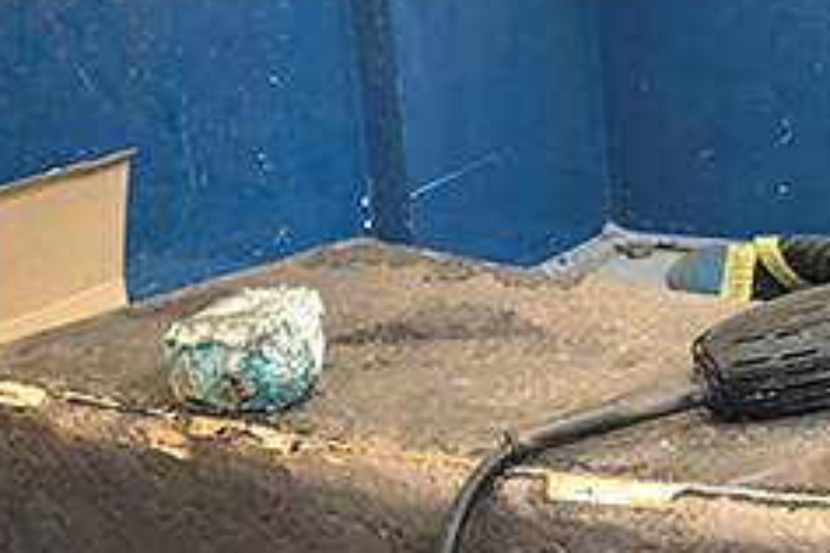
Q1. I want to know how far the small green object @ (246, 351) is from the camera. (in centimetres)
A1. I'd say 148.1 centimetres.

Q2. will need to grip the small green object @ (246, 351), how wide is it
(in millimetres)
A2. Roughly 66 millimetres.

